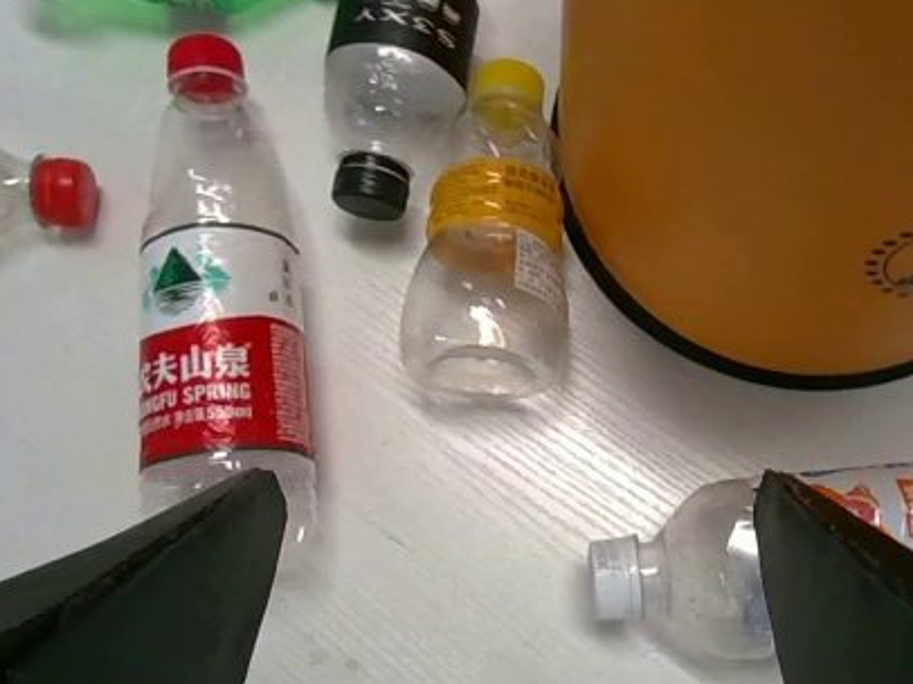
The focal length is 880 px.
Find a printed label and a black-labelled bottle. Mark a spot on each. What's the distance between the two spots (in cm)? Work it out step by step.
Printed label: pixel (223, 336), depth ≈ 32.5 cm
Black-labelled bottle: pixel (408, 14), depth ≈ 36.3 cm
Offset across the image ≈ 14.9 cm
Depth offset = 36.3 − 32.5 = 3.8 cm
Total distance = √(offset across the image² + depth offset²) = √(14.9² + 3.8²) = 15.4 cm
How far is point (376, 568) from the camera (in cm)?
36.3
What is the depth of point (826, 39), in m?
0.18
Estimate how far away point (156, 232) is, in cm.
34.1
